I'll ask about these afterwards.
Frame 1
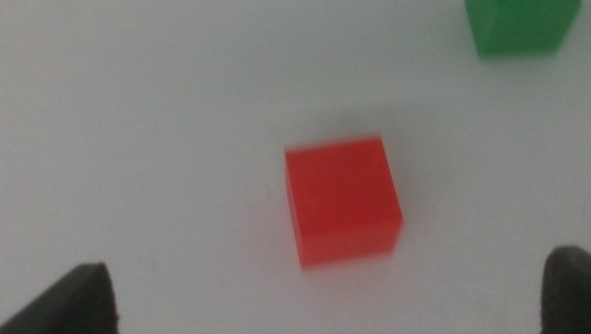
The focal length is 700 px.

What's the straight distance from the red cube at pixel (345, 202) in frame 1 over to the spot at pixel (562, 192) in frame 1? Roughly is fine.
Roughly 14 centimetres.

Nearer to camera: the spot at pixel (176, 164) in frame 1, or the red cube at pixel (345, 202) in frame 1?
The red cube at pixel (345, 202) in frame 1.

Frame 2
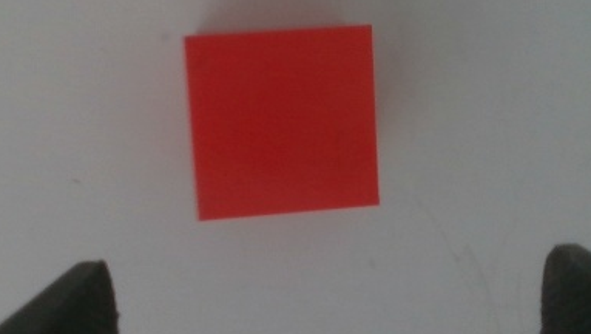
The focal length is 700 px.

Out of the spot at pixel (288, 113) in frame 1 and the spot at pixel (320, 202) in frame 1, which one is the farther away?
The spot at pixel (288, 113) in frame 1.

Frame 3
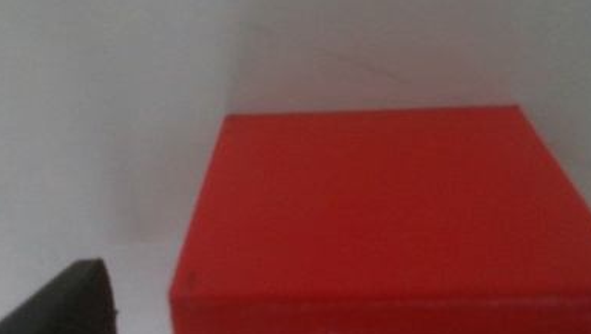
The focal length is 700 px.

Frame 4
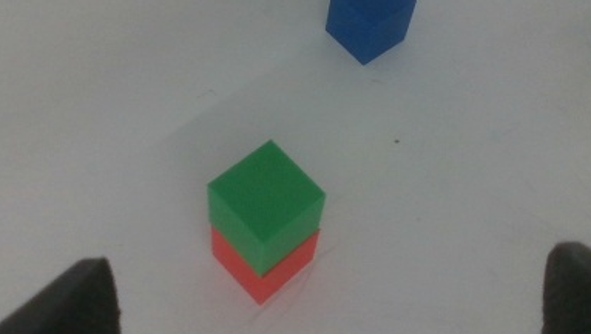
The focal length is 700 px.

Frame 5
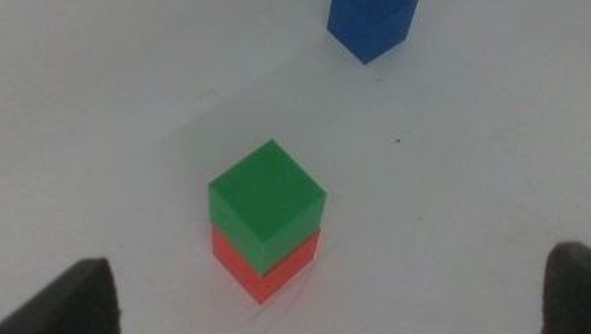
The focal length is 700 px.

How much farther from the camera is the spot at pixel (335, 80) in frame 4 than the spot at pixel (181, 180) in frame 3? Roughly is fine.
47 centimetres.

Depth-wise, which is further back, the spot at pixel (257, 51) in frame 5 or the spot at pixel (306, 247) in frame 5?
The spot at pixel (257, 51) in frame 5.

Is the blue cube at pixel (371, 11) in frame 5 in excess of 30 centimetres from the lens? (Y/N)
Y.

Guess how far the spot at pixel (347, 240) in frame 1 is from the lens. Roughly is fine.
Roughly 34 centimetres.

